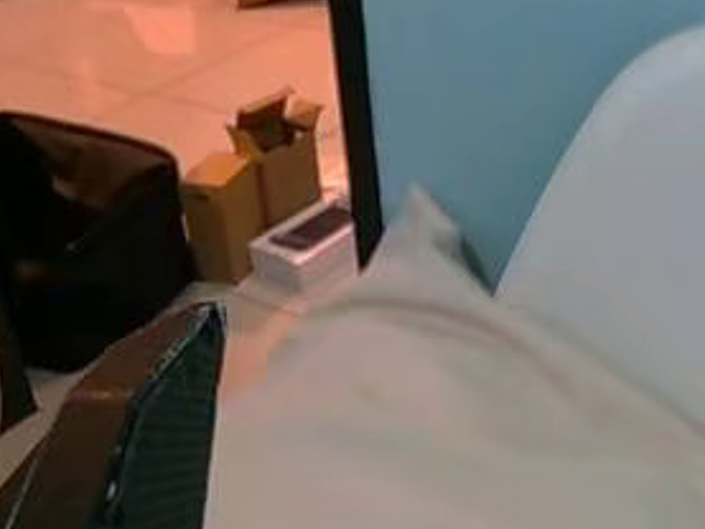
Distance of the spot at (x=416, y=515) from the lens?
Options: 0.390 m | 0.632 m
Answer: 0.390 m
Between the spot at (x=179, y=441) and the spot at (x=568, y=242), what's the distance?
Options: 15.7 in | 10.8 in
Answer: 15.7 in
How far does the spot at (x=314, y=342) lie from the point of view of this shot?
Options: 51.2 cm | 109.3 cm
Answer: 51.2 cm
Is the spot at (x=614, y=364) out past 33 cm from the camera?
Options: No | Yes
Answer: Yes
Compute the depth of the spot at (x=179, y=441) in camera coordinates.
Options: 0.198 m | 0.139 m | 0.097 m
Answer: 0.097 m
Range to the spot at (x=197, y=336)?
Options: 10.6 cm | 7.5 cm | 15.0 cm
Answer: 10.6 cm
